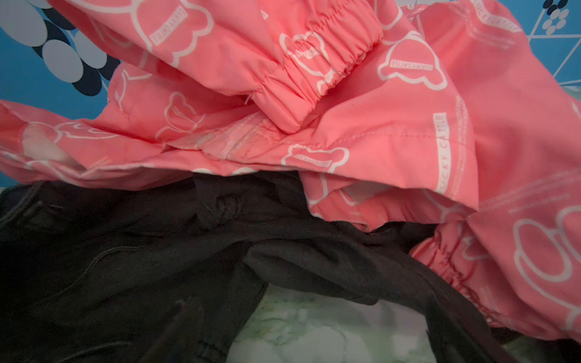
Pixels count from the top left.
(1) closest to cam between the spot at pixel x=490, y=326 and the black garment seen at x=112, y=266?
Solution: the spot at pixel x=490, y=326
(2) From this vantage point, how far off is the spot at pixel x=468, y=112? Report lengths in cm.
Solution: 10.6 centimeters
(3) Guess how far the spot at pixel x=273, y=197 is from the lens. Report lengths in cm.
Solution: 17.1 centimeters
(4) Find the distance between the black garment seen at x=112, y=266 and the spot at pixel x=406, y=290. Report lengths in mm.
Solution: 193 millimeters
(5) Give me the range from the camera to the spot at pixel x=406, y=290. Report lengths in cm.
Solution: 12.2 centimeters
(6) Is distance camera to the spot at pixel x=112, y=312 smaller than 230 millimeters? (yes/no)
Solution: yes
